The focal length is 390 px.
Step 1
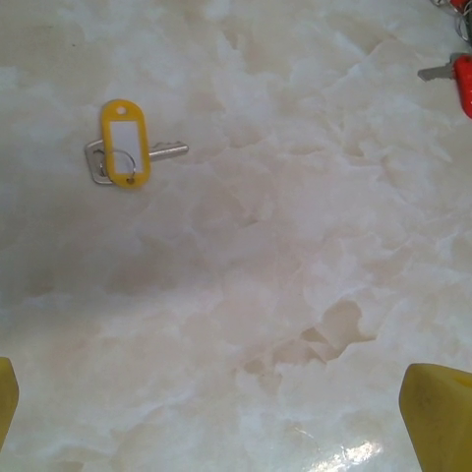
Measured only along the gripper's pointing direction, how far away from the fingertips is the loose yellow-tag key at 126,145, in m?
About 0.131 metres.
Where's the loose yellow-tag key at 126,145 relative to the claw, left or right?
Left.
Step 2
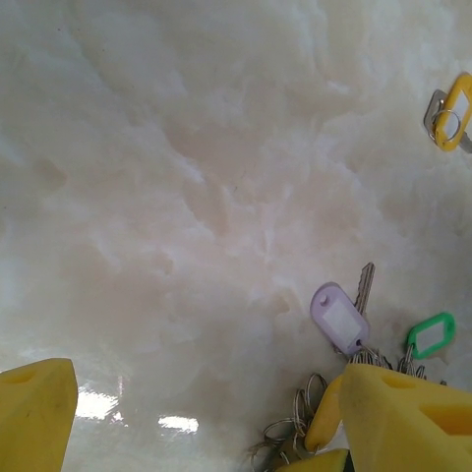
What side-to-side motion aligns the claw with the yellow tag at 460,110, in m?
Right 0.147 metres.
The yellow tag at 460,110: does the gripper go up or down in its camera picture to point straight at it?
Up.
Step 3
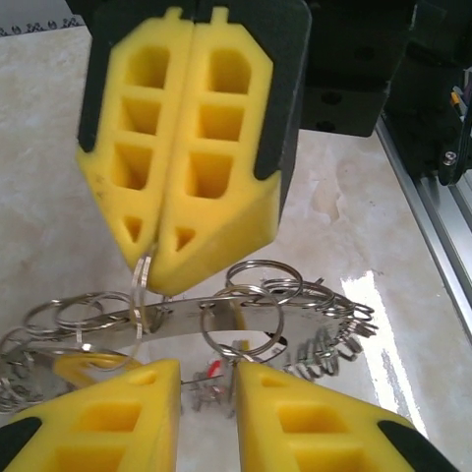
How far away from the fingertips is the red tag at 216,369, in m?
About 0.209 metres.
